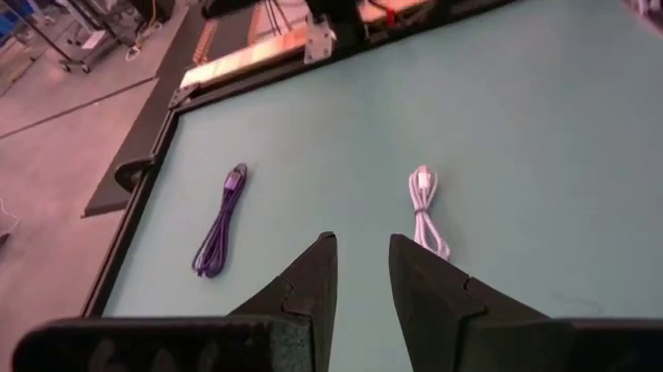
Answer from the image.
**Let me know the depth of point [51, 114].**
I'd say 335.7 cm.

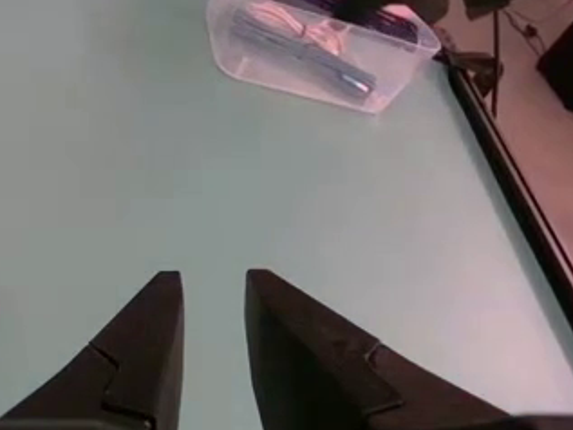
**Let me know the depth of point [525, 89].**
I'd say 333.0 cm.

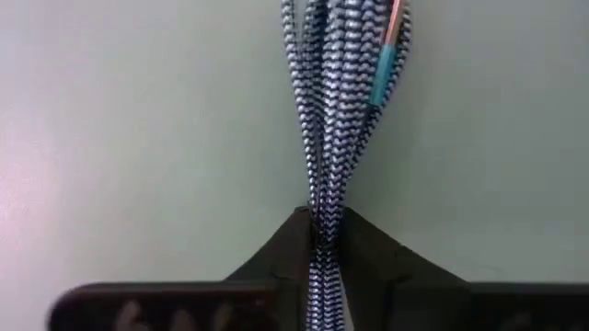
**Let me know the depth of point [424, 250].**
I'd say 10.7 cm.

